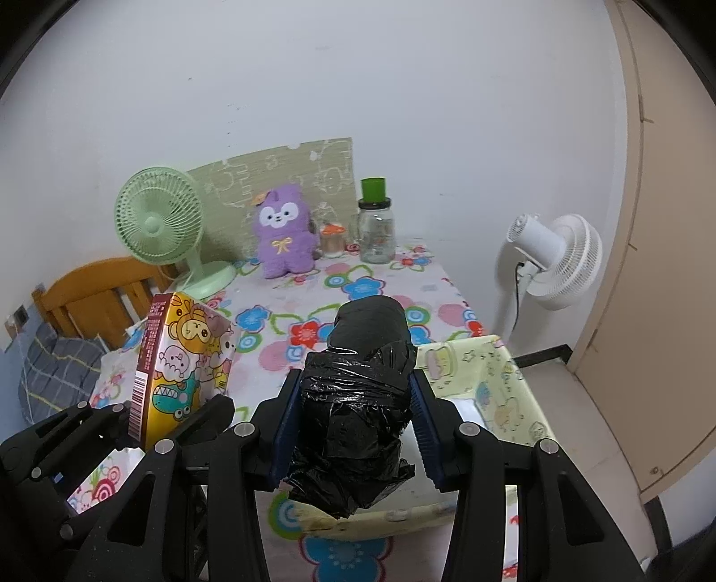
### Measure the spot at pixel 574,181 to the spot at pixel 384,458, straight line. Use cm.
101.9

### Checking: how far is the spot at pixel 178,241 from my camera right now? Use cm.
46.2

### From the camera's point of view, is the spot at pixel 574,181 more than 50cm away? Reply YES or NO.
YES

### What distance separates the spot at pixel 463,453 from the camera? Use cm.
6.9

